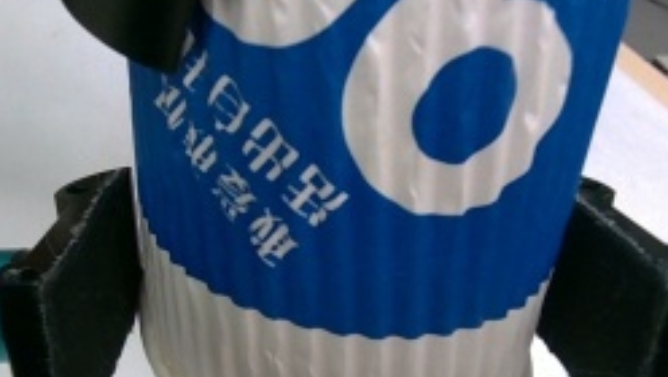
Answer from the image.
Tell me the distance from the viewpoint to the cup at x=343, y=187.
~0.086 m
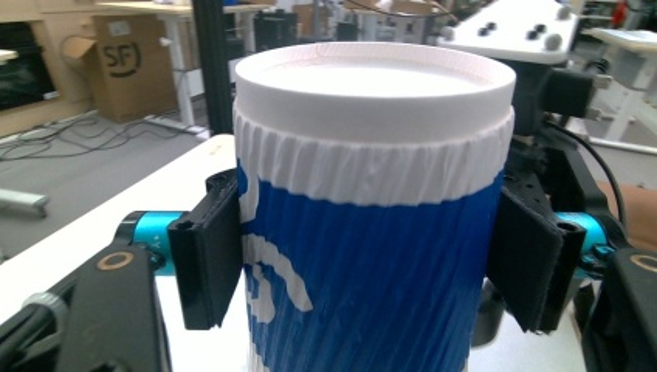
Tell me the distance from the viewpoint to the cardboard box at x=123, y=65.
~2.114 m
